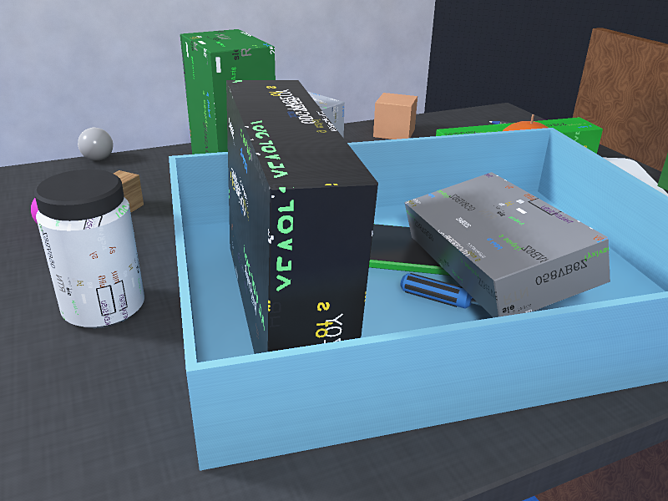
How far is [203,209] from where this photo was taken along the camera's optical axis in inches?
23.23

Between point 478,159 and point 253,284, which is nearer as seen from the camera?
point 253,284

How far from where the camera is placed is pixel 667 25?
3.192 metres

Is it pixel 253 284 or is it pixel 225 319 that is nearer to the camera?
pixel 253 284

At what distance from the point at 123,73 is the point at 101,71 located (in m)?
0.033

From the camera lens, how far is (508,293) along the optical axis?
0.415m

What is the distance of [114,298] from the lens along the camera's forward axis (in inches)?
17.72

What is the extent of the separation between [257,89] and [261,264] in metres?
0.167

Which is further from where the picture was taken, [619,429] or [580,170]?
[580,170]

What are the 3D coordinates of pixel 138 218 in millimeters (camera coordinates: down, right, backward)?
(-33, -199, -617)

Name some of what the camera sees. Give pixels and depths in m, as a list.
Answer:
- box (296, 217): 0.321 m
- jar (89, 247): 0.422 m

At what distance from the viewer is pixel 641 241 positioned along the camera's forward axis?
21.09 inches

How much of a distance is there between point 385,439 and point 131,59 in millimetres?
809

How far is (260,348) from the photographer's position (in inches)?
15.45

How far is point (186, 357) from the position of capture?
0.322 meters

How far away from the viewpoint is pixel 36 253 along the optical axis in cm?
55.5

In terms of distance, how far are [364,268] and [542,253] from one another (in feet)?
0.481

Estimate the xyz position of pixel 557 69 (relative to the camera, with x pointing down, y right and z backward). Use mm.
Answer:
(-1013, 1252, -3412)
